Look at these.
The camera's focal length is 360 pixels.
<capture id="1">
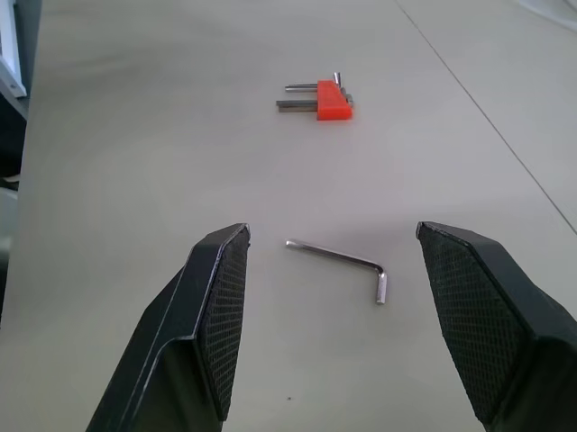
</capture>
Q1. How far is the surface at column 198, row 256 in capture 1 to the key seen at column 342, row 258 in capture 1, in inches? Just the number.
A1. 6.6

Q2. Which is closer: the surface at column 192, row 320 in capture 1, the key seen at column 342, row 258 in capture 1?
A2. surface at column 192, row 320 in capture 1

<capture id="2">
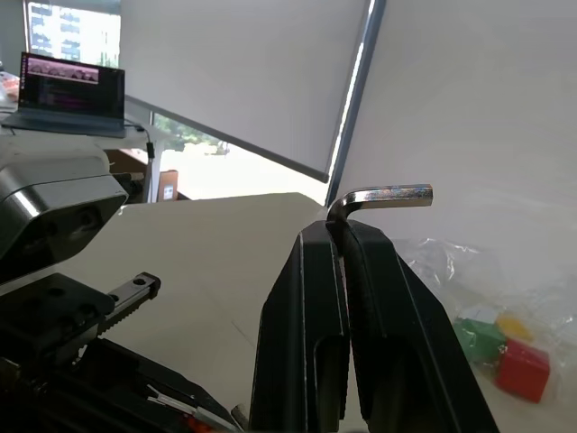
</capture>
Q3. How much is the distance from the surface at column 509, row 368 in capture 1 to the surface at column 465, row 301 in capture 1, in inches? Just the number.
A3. 0.7

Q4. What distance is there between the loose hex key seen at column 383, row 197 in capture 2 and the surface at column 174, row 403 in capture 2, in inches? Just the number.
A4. 4.1

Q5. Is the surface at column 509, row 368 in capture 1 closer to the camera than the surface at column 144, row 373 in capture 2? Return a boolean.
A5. true

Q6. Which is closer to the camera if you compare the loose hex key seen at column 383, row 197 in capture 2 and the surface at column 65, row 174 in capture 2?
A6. loose hex key seen at column 383, row 197 in capture 2

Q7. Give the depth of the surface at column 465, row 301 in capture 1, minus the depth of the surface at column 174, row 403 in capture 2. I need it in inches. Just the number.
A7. -2.1

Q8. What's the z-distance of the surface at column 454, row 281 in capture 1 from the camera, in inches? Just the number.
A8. 3.2

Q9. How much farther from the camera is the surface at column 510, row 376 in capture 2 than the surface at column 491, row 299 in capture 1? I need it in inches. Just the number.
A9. 12.5

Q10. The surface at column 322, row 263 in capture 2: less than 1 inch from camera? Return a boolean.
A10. false

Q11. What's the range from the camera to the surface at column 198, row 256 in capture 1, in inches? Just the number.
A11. 2.9

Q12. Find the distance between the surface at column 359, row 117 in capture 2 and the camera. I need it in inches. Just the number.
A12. 35.2

